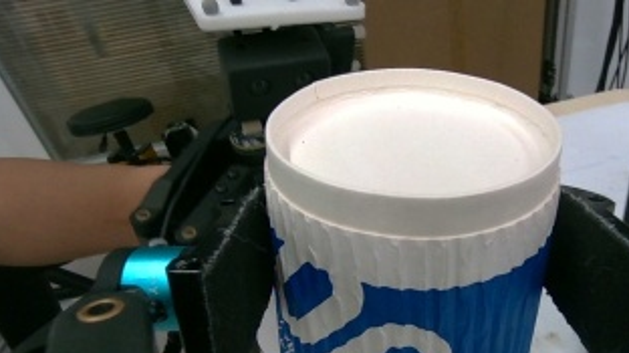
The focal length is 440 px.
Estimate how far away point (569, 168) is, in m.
0.436
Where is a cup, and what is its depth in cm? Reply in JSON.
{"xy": [412, 152], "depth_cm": 8.5}
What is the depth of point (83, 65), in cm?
187.1
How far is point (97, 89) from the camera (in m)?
1.937
